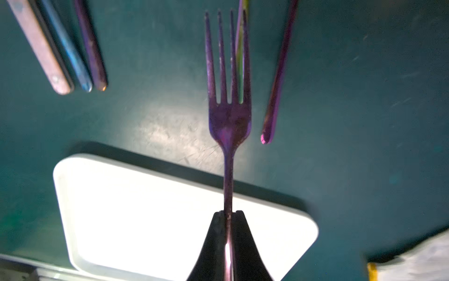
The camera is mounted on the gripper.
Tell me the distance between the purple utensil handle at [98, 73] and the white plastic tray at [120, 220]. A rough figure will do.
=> My estimate is 17cm.
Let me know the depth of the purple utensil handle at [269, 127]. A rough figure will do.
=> It's roughly 15cm from the lens.
